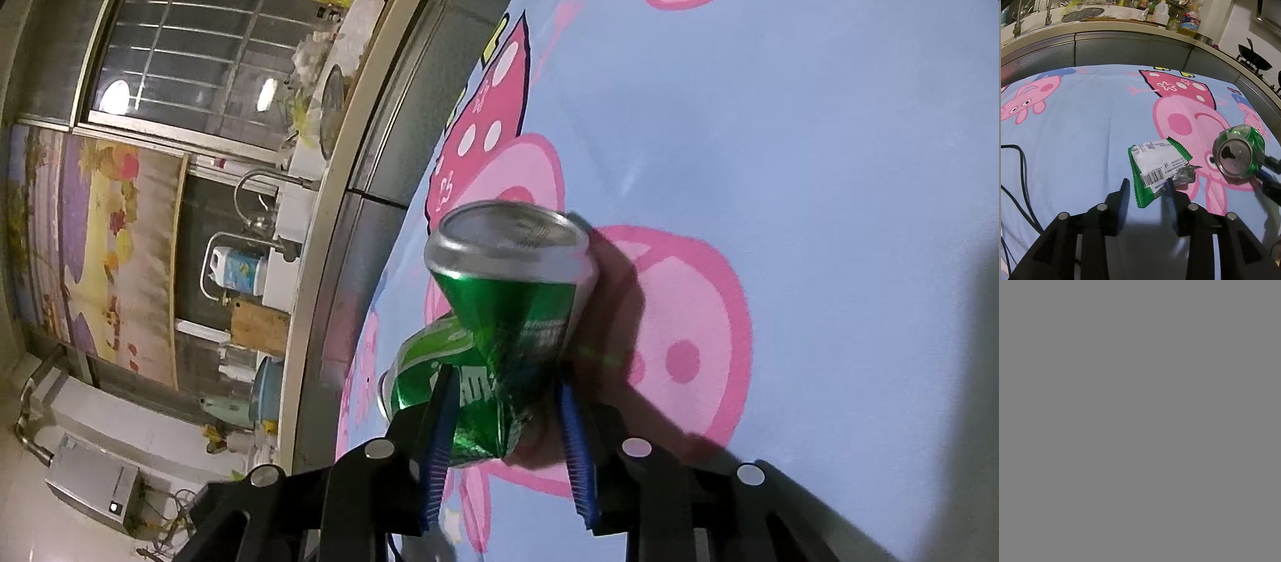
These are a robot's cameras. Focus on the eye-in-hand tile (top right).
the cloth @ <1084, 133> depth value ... 158 mm
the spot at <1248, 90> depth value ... 536 mm
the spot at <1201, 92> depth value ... 300 mm
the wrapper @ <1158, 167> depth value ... 138 mm
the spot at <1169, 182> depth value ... 118 mm
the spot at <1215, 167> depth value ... 164 mm
